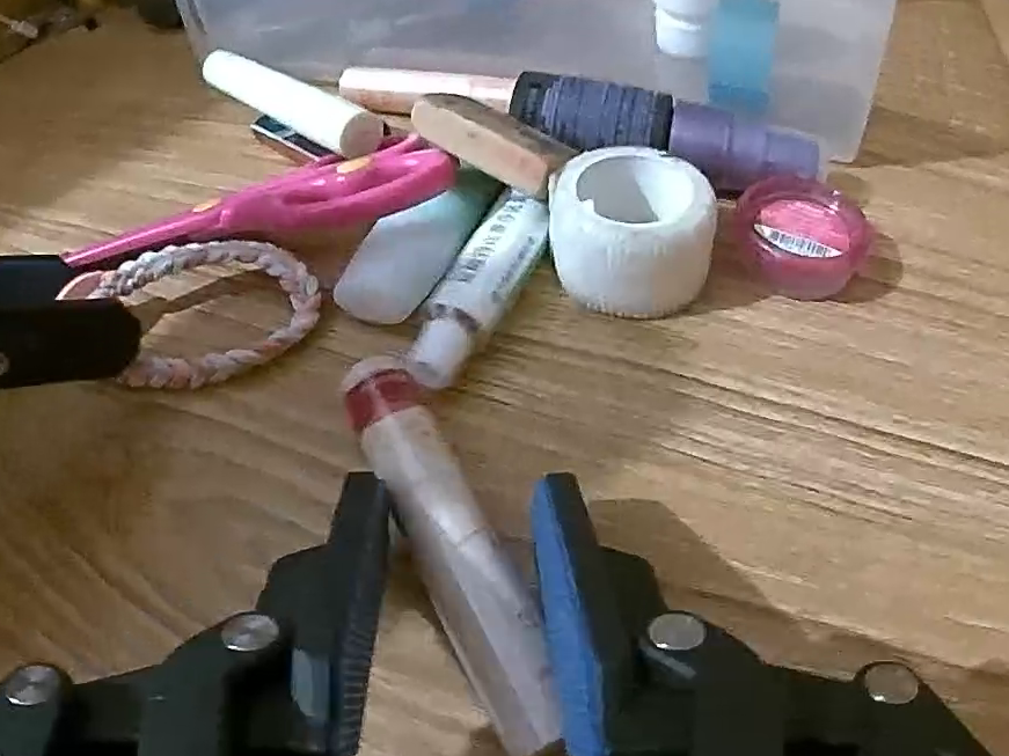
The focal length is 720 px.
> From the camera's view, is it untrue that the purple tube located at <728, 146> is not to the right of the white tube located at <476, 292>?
Yes.
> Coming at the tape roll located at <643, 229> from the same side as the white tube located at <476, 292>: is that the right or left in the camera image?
Left.
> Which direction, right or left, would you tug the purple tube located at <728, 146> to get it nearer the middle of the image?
Left.
